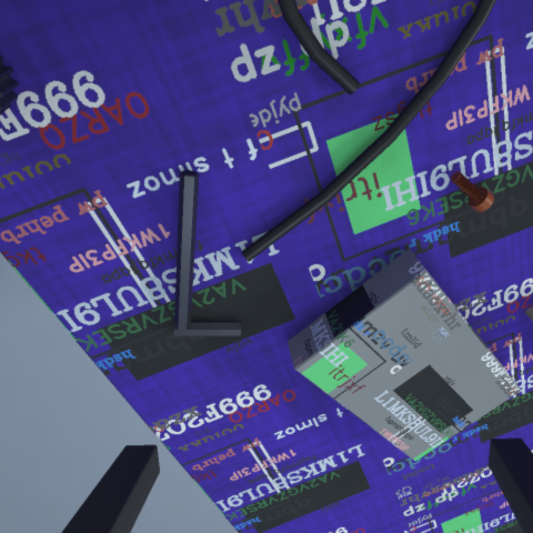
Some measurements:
Query: Would you say the box at (403, 359) is left or right of the gripper?
Result: Right for the box at (403, 359).
Query: How far must the fingertips go to be at point (49, 151) in cm?
Result: 15.4 centimetres, roughly.
Query: how far to strafe and how far to raise or lower to aim at the hex key at (188, 265)
[cm]
Result: Just 6.2 centimetres to the left and 3.3 centimetres up.
Query: Would you say the bolt at (473, 193) is left or right of the gripper?
Result: Right, as far as I can tell.
Query: How far is point (232, 361) from where the fingertips are in cm?
Result: The fingertips are 13.7 centimetres from point (232, 361).
